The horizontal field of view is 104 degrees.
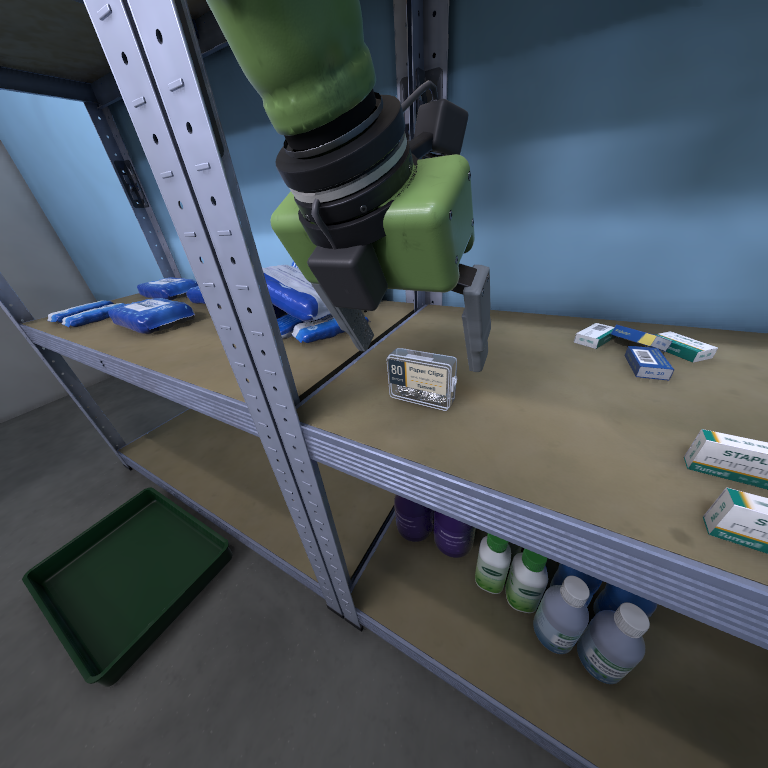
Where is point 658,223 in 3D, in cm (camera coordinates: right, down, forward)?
(36.0, -21.1, 38.9)

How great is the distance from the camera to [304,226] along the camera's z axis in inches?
6.15

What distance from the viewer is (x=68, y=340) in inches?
23.21

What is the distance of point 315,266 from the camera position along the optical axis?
0.16 metres

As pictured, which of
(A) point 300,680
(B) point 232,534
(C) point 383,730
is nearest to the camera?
(C) point 383,730

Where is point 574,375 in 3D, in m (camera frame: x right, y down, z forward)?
(0.216, -0.010, 0.337)

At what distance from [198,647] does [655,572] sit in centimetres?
74.5

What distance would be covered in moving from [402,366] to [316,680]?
0.58 m

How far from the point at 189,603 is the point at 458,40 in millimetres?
1070

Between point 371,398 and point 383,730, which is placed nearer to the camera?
point 371,398

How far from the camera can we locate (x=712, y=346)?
34.1 centimetres

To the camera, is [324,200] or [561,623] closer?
[324,200]

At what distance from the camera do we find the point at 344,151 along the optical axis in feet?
0.40

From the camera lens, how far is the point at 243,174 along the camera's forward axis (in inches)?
26.42

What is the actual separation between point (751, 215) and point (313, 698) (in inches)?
35.96

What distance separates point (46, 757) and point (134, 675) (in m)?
0.12

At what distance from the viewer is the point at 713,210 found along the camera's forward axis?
0.36 meters

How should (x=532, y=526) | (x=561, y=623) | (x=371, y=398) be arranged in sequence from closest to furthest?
(x=532, y=526) → (x=371, y=398) → (x=561, y=623)

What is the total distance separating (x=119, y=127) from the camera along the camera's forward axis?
79.1 centimetres

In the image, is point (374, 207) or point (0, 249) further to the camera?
point (0, 249)

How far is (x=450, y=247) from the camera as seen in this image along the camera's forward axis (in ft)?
0.48

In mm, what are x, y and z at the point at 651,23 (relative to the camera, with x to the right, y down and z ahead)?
(287, -386, 318)

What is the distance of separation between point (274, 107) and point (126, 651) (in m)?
0.82
